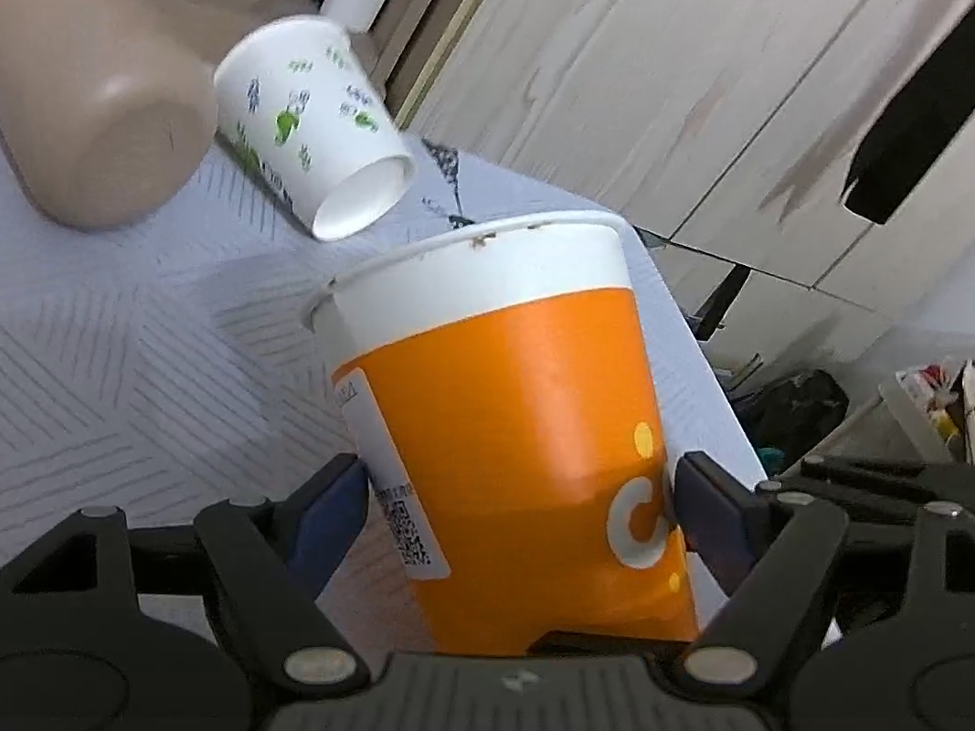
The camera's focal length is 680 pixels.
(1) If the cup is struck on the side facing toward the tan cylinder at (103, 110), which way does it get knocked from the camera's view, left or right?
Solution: Right
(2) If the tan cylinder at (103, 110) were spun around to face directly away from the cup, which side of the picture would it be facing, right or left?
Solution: Left
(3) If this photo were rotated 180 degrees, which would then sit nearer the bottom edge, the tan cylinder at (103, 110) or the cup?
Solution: The tan cylinder
